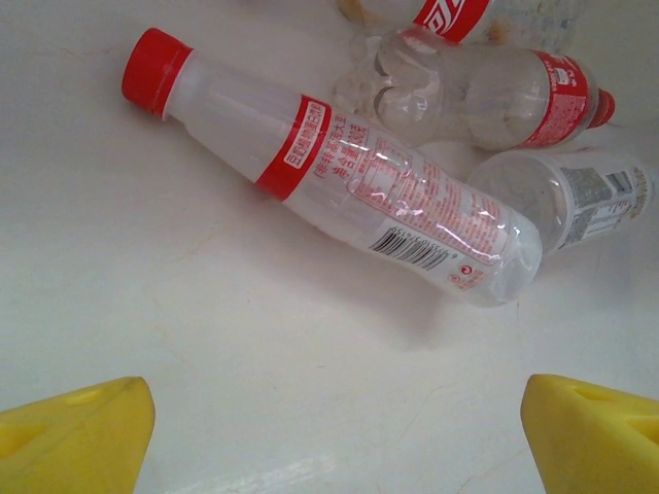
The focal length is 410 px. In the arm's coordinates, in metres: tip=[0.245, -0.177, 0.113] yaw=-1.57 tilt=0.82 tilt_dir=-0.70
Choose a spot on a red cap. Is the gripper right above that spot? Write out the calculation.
Red cap: at (159, 56)
Spot straight below the gripper: (207, 357)
Error right in the picture ≈ -0.031 m
Error up in the picture ≈ 0.113 m
Picture right, in the arm's axes = (cos(yaw), sin(yaw)) = (cos(-1.57), sin(-1.57)) = (0.001, -1.000)
Picture up, in the arm's axes = (-sin(yaw), cos(yaw)) = (1.000, 0.001)
Move = error right * picture right + error up * picture up = -0.031 * (0.001, -1.000) + 0.113 * (1.000, 0.001) = (0.113, 0.031) m
Target = tip + move = (0.245, -0.177) + (0.113, 0.031) = (0.358, -0.146) m
Distance to move = sqrt(0.113^2 + 0.031^2) = 0.117 m
Lined up (within 0.02 m)? 0.117 >= 0.02, so no
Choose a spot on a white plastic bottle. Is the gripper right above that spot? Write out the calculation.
White plastic bottle: at (351, 179)
Spot straight below the gripper: (207, 357)
Error right in the picture ≈ 0.041 m
Error up in the picture ≈ 0.072 m
Picture right, in the arm's axes = (cos(yaw), sin(yaw)) = (cos(-1.57), sin(-1.57)) = (0.001, -1.000)
Picture up, in the arm's axes = (-sin(yaw), cos(yaw)) = (1.000, 0.001)
Move = error right * picture right + error up * picture up = 0.041 * (0.001, -1.000) + 0.072 * (1.000, 0.001) = (0.072, -0.041) m
Target = tip + move = (0.245, -0.177) + (0.072, -0.041) = (0.317, -0.218) m
Distance to move = sqrt(0.072^2 + (-0.041)^2) = 0.083 m
Lined up (within 0.02 m)? 0.083 >= 0.02, so no
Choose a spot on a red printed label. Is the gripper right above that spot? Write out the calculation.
Red printed label: at (451, 20)
Spot straight below the gripper: (207, 357)
Error right in the picture ≈ 0.110 m
Error up in the picture ≈ 0.173 m
Picture right, in the arm's axes = (cos(yaw), sin(yaw)) = (cos(-1.57), sin(-1.57)) = (0.001, -1.000)
Picture up, in the arm's axes = (-sin(yaw), cos(yaw)) = (1.000, 0.001)
Move = error right * picture right + error up * picture up = 0.110 * (0.001, -1.000) + 0.173 * (1.000, 0.001) = (0.173, -0.110) m
Target = tip + move = (0.245, -0.177) + (0.173, -0.110) = (0.418, -0.287) m
Distance to move = sqrt(0.173^2 + (-0.110)^2) = 0.205 m
Lined up (within 0.02 m)? 0.205 >= 0.02, so no
